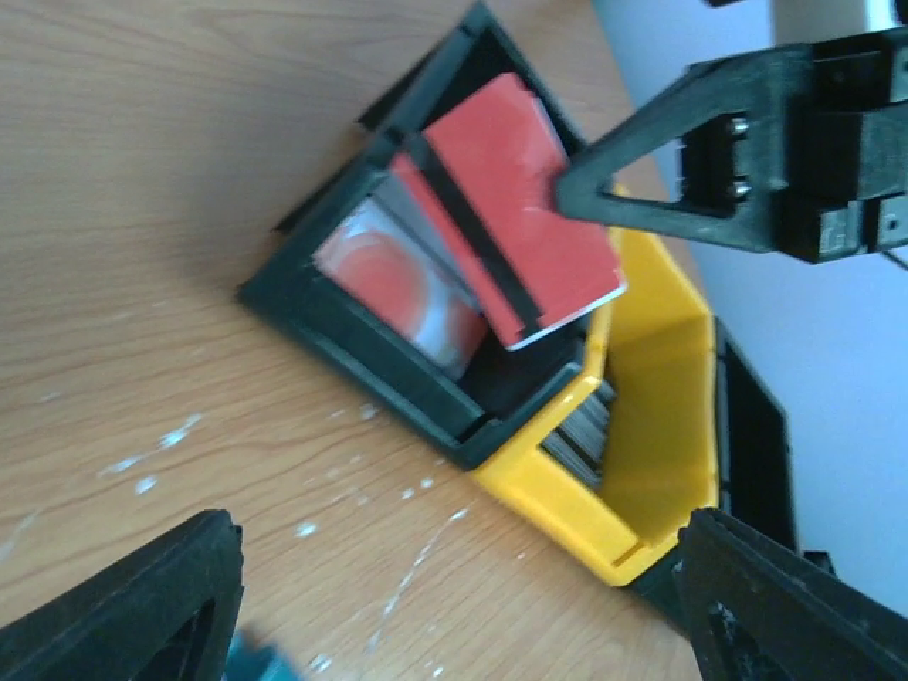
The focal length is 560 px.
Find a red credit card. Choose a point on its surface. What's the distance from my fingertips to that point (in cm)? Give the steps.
Where the fingertips would meet: at (457, 545), depth ≈ 9.5 cm
Red credit card: at (497, 145), depth ≈ 20.2 cm
Forward = object depth - fingertip depth = 20.2 - 9.5 = 10.7 cm
Right of the fingertips ≈ 1.6 cm
Down from the fingertips ≈ -10.6 cm
Straight-line distance = √(forward² + right² + down²) = √(10.7² + 1.6² + (-10.6)²) = 15.1 cm
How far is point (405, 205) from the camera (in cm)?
27.1
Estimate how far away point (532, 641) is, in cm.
27.4
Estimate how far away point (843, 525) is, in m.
0.606
